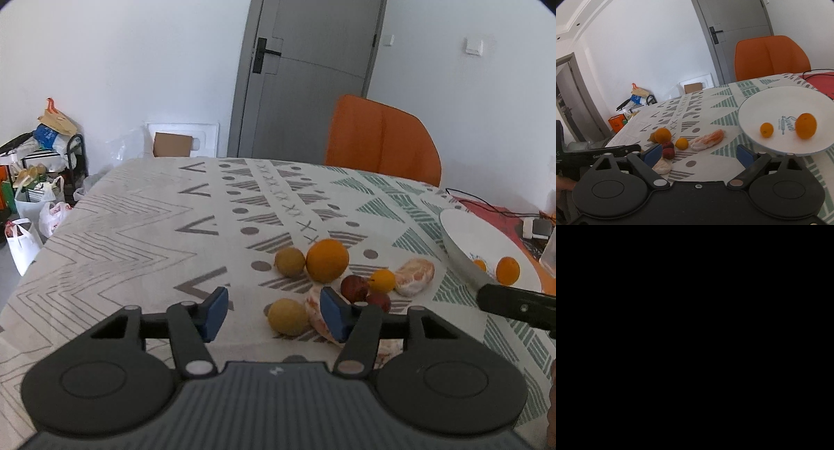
**Question:** camera to the small orange seen at (382, 281) distance pls
A: 0.08 metres B: 0.35 metres C: 0.13 metres D: 0.21 metres
**Answer:** D

**Question:** Measure the large orange seen at (327, 260) to the counter seen at (138, 221), straight line.
A: 0.20 metres B: 0.12 metres C: 0.51 metres D: 0.32 metres
**Answer:** A

**Question:** Out of the yellow-green fruit seen at (287, 316) and the counter seen at (138, 221), which is closer in?
A: the counter B: the yellow-green fruit
**Answer:** B

**Question:** I need to know: is the large orange seen at (327, 260) over 0.11 metres from the camera?
A: Yes B: No
**Answer:** A

**Question:** Camera-to-pixel (88, 87) range?
A: 0.23 metres B: 1.10 metres C: 0.50 metres D: 2.41 metres
**Answer:** B

**Question:** Estimate the real-world distance between the small orange seen at (382, 281) and the yellow-green fruit seen at (287, 316).
A: 0.10 metres B: 0.17 metres C: 0.06 metres
**Answer:** A

